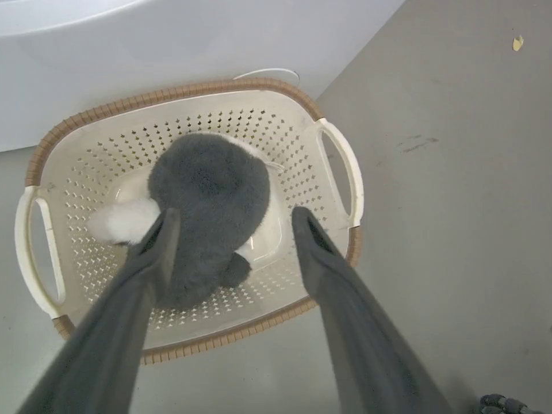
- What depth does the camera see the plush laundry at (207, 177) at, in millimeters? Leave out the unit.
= 295
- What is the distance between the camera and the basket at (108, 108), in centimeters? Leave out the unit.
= 24.3
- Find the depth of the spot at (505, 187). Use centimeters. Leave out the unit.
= 55.2
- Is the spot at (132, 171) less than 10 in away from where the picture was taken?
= no
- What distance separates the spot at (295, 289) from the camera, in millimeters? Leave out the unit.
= 302
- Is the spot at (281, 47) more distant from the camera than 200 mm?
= yes
